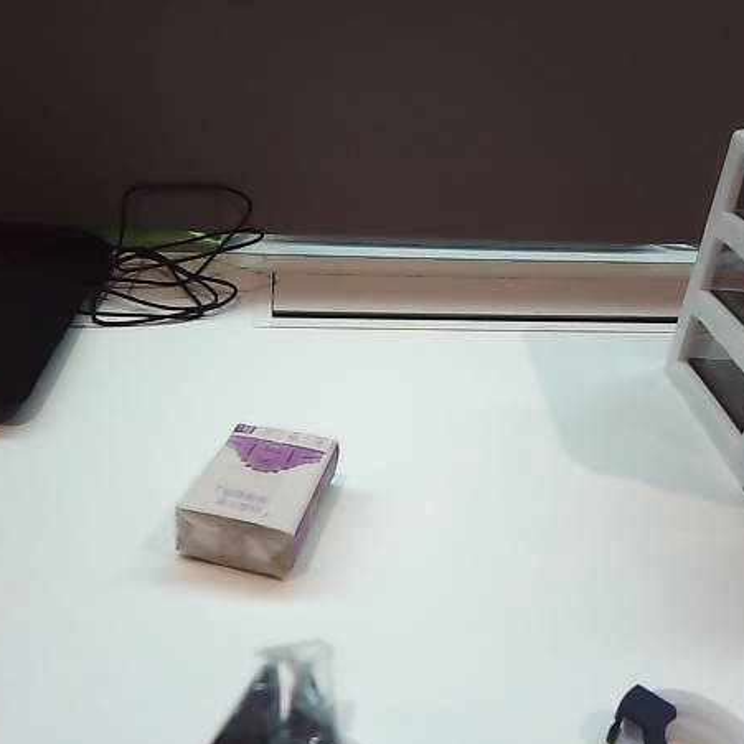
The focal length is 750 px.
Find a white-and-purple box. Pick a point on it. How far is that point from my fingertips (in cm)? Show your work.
Where the fingertips would meet: at (287, 698), depth ≈ 9.5 cm
White-and-purple box: at (259, 497), depth ≈ 33.4 cm
Forward = object depth − fingertip depth = 33.4 − 9.5 = 23.9 cm
Right of the fingertips ≈ -3.6 cm
Down from the fingertips ≈ 0.6 cm
Total distance = √(forward² + right² + down²) = √(23.9² + (-3.6)² + 0.6²) = 24.2 cm
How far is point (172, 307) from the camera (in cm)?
54.9
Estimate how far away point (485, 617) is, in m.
0.315
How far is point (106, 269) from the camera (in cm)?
55.5
